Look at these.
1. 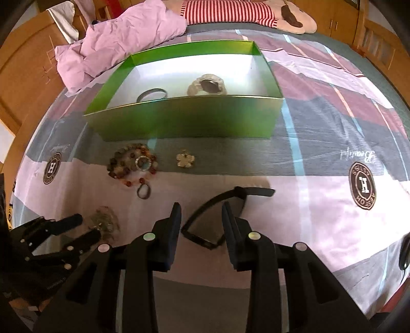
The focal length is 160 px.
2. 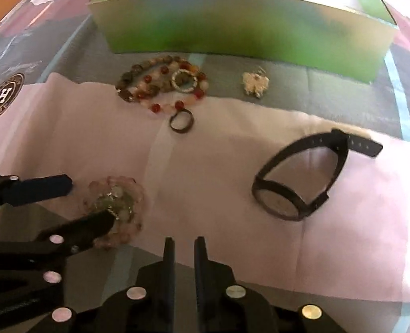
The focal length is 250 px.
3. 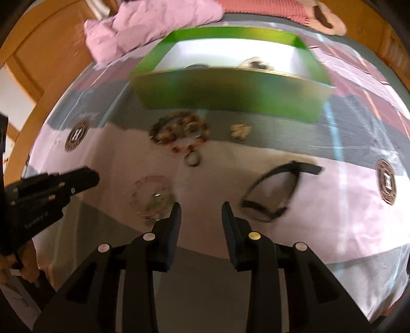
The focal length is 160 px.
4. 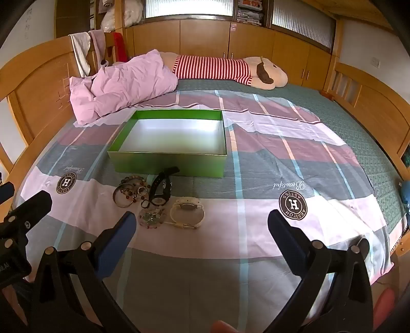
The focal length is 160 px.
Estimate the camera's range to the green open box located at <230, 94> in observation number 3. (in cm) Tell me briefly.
It's 18.4cm away.
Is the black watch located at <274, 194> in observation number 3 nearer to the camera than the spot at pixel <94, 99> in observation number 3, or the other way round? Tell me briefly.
Closer: the black watch located at <274, 194> in observation number 3
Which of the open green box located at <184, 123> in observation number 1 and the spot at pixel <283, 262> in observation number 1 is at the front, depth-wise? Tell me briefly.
the spot at pixel <283, 262> in observation number 1
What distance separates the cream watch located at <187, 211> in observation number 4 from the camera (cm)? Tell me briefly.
Depth: 30.8cm.
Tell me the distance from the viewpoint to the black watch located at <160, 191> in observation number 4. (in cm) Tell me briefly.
That's 34.0cm.
